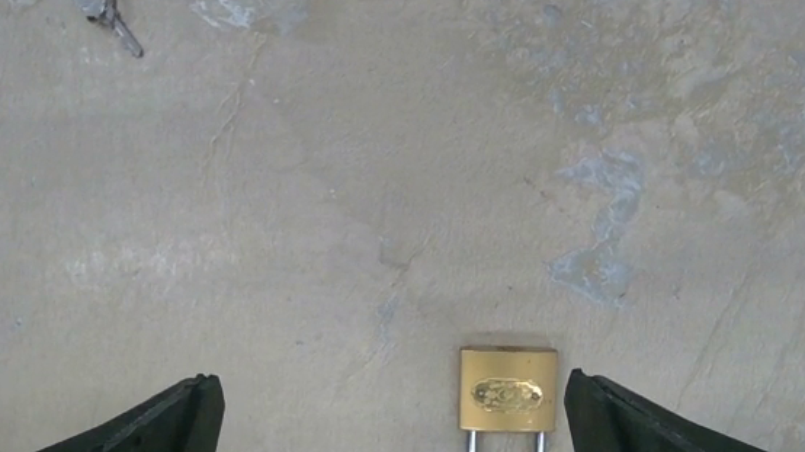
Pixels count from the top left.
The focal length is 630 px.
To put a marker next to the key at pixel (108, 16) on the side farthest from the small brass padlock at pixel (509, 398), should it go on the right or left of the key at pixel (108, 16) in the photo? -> left
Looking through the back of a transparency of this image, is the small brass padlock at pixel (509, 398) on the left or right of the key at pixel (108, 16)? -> left
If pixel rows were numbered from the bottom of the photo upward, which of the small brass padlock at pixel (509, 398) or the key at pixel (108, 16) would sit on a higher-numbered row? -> the key
